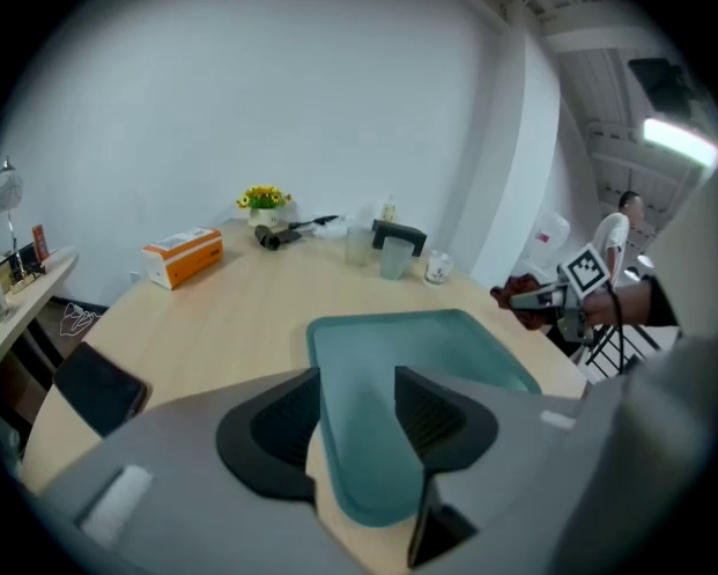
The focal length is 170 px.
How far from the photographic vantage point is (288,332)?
0.23 meters

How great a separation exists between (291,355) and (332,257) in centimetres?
34.5

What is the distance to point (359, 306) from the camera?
0.33 meters

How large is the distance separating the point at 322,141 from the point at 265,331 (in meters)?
0.82

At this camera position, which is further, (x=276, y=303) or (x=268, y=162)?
(x=268, y=162)

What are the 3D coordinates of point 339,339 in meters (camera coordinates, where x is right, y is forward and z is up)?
(-0.028, 0.241, -0.074)

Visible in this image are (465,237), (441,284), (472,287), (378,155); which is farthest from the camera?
(465,237)

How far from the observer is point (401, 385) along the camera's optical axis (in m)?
0.09

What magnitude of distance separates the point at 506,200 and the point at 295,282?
118.3 centimetres

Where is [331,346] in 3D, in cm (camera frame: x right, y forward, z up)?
(-3.7, 22.7, -8.0)

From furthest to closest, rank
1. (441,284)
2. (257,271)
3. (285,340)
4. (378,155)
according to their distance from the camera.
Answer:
(378,155) > (441,284) > (257,271) > (285,340)

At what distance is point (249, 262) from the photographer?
0.38 m

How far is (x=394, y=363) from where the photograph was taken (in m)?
0.22

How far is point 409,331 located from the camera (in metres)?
0.29

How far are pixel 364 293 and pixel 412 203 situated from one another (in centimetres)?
77.9

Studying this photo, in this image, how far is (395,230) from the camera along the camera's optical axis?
634 millimetres

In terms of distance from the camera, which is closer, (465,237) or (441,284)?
(441,284)

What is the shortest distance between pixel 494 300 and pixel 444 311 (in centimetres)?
30.8

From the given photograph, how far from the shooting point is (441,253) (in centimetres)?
47.5

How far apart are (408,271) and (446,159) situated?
2.671 feet

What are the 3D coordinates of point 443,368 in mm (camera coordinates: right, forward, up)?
(123, 227, -118)

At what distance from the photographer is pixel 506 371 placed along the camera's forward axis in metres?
0.23
